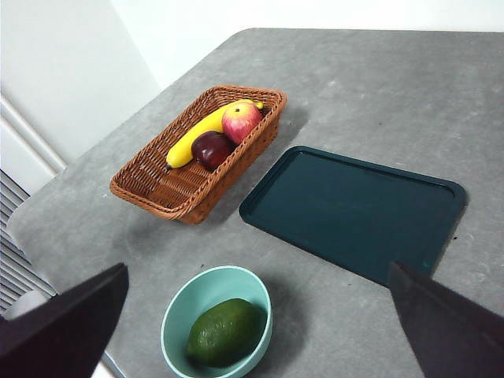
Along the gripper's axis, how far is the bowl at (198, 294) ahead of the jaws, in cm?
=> Roughly 23.8 centimetres
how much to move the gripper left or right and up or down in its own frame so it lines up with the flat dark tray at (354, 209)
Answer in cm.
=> Right: 12.7 centimetres / down: 12.3 centimetres
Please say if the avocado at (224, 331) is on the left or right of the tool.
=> Left
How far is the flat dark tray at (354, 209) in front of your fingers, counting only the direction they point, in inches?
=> Roughly 12.7 inches
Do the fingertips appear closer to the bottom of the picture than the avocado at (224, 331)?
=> No
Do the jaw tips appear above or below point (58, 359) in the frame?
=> Above
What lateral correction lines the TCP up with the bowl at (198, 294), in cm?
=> Left: 7.0 centimetres
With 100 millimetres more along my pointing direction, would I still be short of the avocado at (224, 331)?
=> Yes
